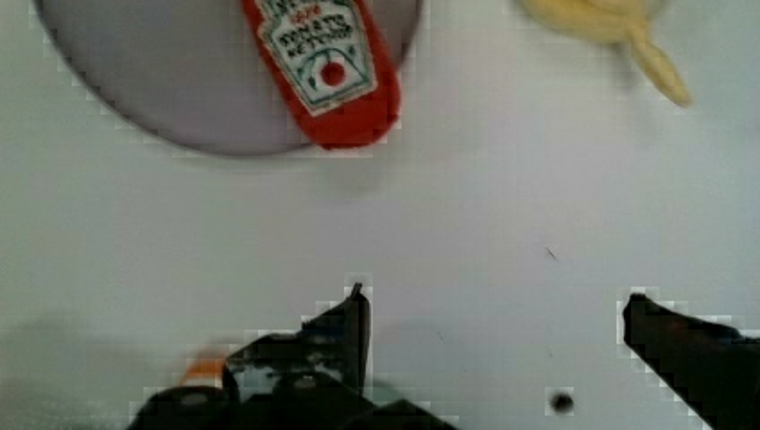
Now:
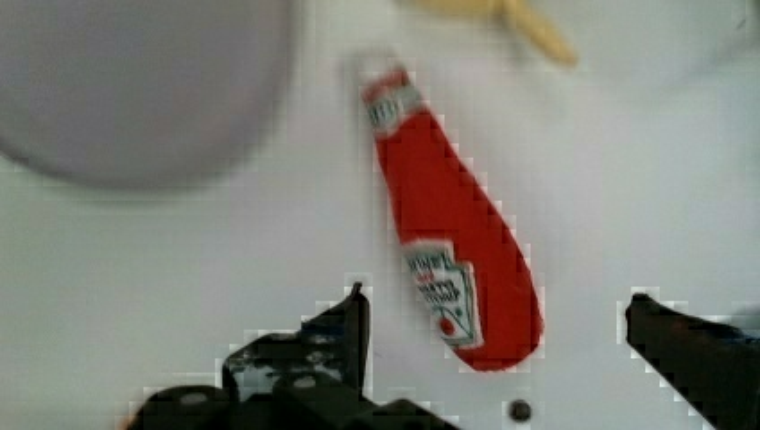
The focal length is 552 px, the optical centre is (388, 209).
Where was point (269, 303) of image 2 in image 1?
[158, 256]
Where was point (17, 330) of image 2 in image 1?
out of view
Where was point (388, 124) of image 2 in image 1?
moved
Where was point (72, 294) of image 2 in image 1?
out of view
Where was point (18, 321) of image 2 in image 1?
out of view
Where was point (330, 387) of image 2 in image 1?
on the gripper
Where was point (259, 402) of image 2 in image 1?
on the gripper
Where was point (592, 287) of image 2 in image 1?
[460, 276]
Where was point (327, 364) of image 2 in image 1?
on the gripper
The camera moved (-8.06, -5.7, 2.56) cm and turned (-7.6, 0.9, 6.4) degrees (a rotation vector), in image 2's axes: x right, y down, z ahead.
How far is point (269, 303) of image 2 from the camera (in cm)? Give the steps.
Match in image 1: (158, 256)
Lens distortion: small
With the camera's turn undone = (158, 256) rotated by (7.6, -0.9, -6.4) degrees = (152, 209)
Shift in x = 152 - 269 = -117 px
Pixels from centre = 152 - 388 = -236 px
Depth = (focal length * move right - pixels from centre * move ahead) / shift = (552 * (-8.06) - (-236) * 2.56) / (-117) = (-4449.12 - (-604.16)) / (-117) = -3844.96 / (-117) = 32.9 cm
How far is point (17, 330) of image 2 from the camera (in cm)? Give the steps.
Match in image 1: out of view, so can't triangulate
Depth by eye ~ 33.7 cm
